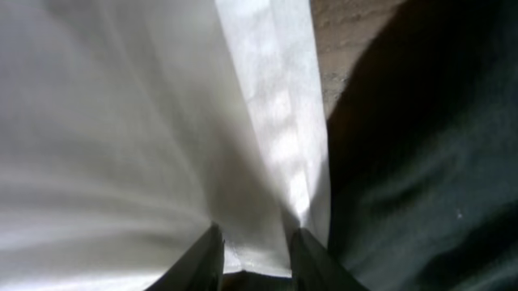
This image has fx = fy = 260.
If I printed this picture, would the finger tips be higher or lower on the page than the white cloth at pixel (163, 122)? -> lower
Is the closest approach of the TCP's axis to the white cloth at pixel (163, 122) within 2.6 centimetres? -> nope
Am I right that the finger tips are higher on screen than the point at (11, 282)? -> yep
